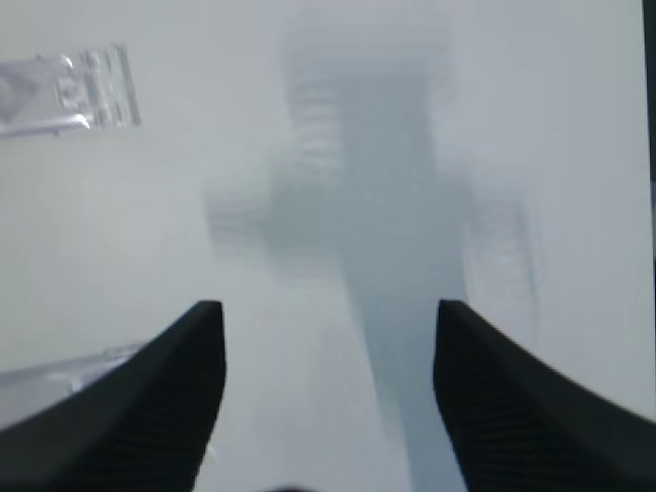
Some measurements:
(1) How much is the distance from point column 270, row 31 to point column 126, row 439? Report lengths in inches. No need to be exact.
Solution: About 8 in, straight-line.
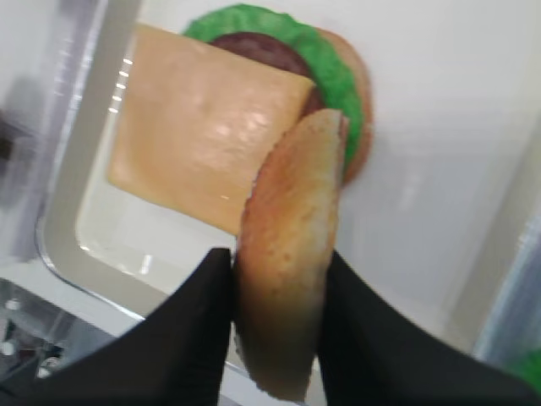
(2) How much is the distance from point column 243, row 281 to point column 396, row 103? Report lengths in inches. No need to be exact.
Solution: About 7 in, straight-line.
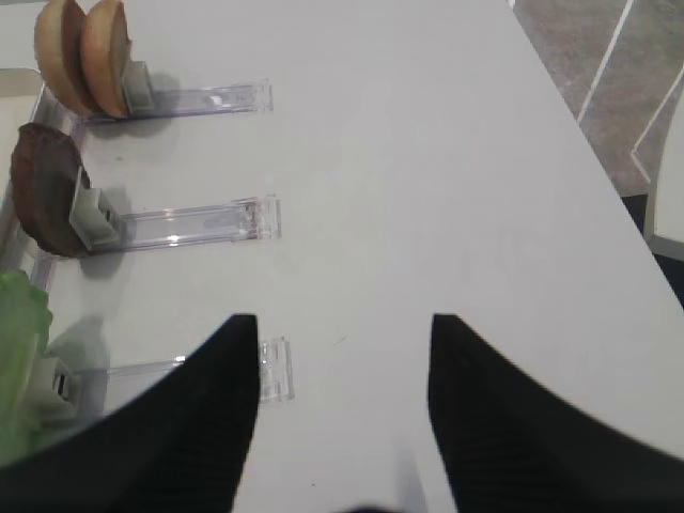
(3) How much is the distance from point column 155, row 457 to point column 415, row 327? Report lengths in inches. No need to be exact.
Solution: About 12 in, straight-line.
